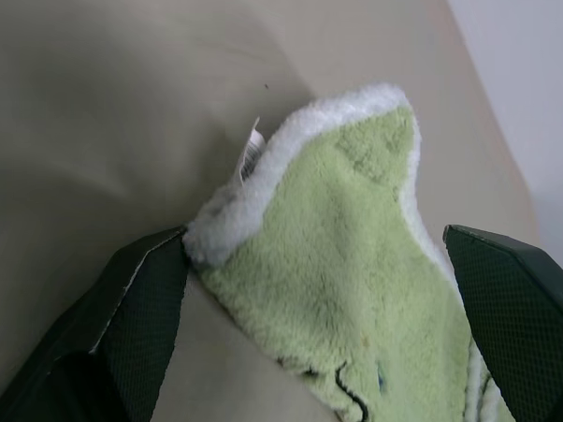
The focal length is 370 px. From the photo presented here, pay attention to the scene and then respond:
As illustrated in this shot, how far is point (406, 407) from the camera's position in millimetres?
150

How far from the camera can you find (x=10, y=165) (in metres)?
0.074

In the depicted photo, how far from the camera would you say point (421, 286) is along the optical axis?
17.7 cm

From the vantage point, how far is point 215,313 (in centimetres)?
9.5

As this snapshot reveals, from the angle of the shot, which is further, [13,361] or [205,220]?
[205,220]

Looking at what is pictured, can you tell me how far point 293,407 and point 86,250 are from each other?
0.077 m

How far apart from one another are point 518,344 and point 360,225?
0.240 ft

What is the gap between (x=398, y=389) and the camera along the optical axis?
5.79 inches

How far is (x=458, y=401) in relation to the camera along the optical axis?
0.197 m

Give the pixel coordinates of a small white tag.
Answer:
(252,157)

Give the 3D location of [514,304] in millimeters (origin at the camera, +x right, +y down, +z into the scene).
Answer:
(46, 18, 71)

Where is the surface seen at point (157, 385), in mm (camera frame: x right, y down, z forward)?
(-25, 35, 74)

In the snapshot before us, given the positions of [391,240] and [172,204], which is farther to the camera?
[391,240]

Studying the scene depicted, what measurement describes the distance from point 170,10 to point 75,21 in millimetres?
33

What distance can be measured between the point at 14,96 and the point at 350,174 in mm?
100

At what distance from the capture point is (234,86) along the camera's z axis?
125mm

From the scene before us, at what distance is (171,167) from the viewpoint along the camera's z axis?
0.098 meters

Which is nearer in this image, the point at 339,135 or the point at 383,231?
the point at 339,135
